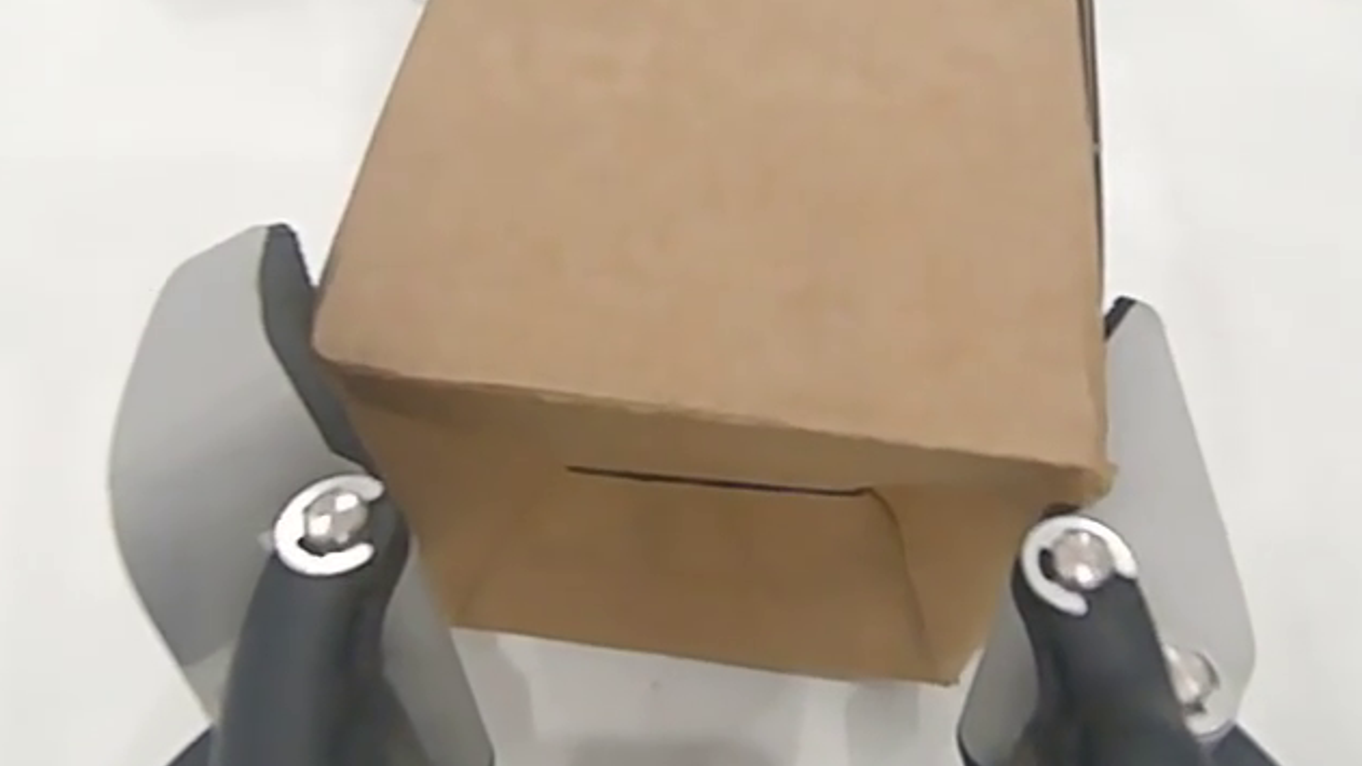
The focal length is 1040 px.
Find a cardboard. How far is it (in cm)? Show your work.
Position in the image: (715, 296)
Opposite edges: (347, 205), (1100, 311)
Size in pixels = sqrt((1100 - 347)^2 + (311 - 205)^2) = 760 px
Physical size ≈ 7.9 cm
Distance from the camera = focal length * physical size / size in pixels = 1040 * 7.9 / 760 = 10.8 cm
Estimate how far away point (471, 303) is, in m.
0.101
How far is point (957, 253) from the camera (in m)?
0.110
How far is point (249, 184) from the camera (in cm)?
20.3
